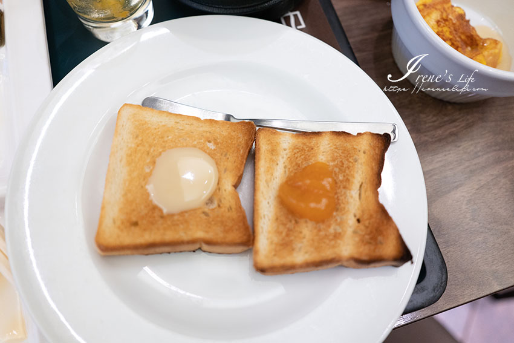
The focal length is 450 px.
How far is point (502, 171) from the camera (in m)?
0.34
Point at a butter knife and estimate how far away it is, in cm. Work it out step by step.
Pixel: (274, 121)
Edges: (142, 103), (396, 134)
Apparent size = √((396 - 142)² + (134 - 103)²) = 256 px
Actual size ≈ 18.1 cm
Distance = focal length × actual size / apparent size = 450 × 18.1 / 256 = 31.8 cm
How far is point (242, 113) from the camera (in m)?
0.33
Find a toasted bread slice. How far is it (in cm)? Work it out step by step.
Pixel: (136, 170)
Edges: (96, 242), (254, 126)
Apparent size = √((254 - 96)² + (242 - 126)²) = 196 px
Actual size ≈ 12.6 cm
Distance = focal length × actual size / apparent size = 450 × 12.6 / 196 = 28.9 cm
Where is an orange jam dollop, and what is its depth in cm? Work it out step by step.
Pixel: (310, 192)
Edges: (289, 210), (331, 173)
Apparent size = √((331 - 289)² + (210 - 173)²) = 56 px
Actual size ≈ 3.5 cm
Distance = focal length × actual size / apparent size = 450 × 3.5 / 56 = 28.1 cm
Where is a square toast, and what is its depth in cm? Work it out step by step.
Pixel: (350, 213)
Edges: (257, 131), (380, 265)
Apparent size = √((380 - 257)² + (265 - 131)²) = 182 px
Actual size ≈ 11.6 cm
Distance = focal length × actual size / apparent size = 450 × 11.6 / 182 = 28.7 cm
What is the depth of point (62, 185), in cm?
28.6
